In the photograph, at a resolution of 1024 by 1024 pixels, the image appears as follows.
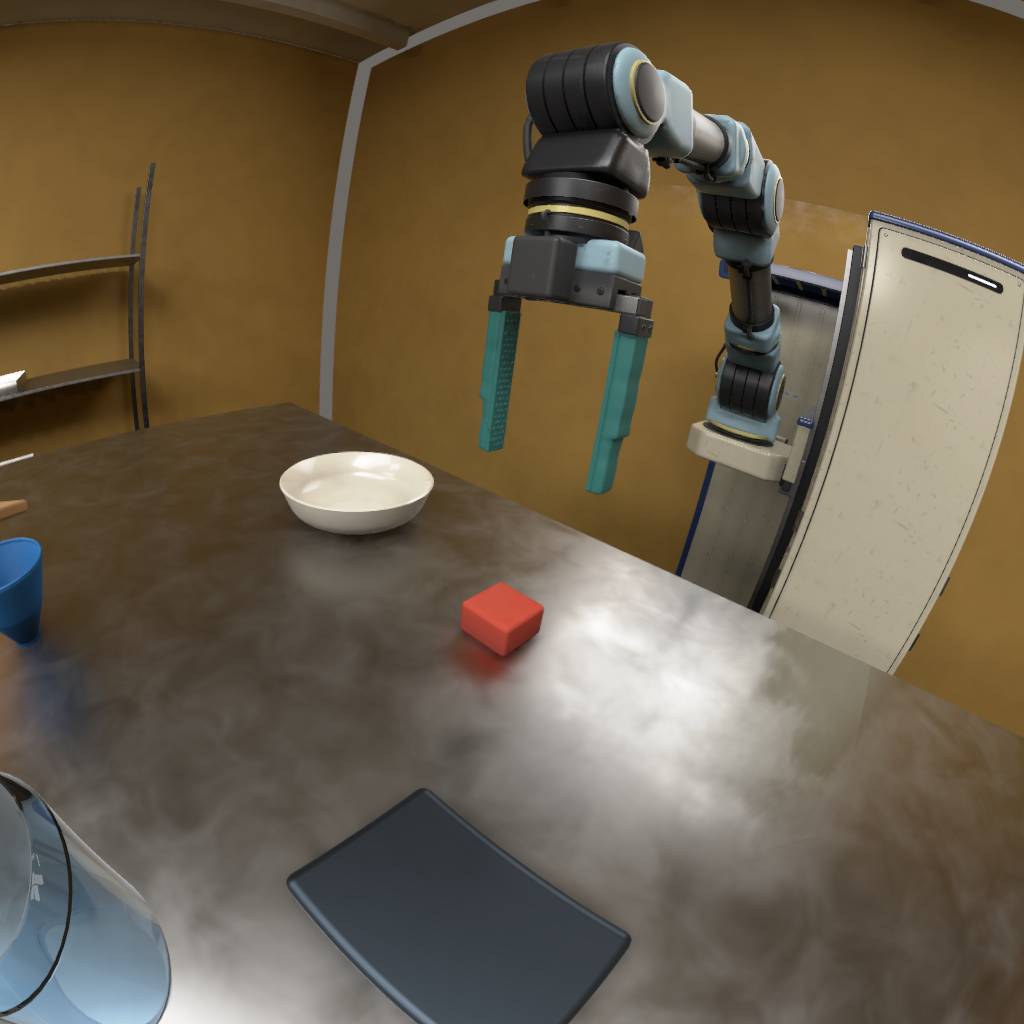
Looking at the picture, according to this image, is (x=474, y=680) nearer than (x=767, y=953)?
No

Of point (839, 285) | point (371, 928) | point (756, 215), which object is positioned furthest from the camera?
point (839, 285)

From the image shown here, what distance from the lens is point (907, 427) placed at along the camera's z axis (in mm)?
462

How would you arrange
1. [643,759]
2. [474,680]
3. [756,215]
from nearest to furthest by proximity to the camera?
[643,759] → [474,680] → [756,215]

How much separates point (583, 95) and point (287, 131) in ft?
11.809

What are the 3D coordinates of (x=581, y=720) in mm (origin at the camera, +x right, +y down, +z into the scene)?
(49, 147, 308)

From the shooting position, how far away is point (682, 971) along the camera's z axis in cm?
14.3

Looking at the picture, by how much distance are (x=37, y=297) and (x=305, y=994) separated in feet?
11.028

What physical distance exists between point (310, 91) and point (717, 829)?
13.485 feet

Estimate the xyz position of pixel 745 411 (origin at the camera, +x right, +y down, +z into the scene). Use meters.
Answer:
(0.426, -0.183, 0.775)

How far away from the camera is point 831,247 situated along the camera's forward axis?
4.216ft

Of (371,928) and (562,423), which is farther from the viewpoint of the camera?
(562,423)

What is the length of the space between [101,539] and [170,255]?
2.941 meters

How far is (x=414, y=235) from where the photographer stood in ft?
8.474

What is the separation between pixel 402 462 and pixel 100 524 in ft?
1.338

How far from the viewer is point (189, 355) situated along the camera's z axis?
252.7 centimetres

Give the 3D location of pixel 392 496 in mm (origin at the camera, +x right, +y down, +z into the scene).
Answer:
(-149, -19, 575)

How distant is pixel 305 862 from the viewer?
18.2 centimetres

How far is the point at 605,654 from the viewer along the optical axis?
0.377 metres

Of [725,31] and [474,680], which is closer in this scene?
[474,680]

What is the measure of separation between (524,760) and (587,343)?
206.9 cm

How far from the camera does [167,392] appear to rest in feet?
8.186

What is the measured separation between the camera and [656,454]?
2013 mm
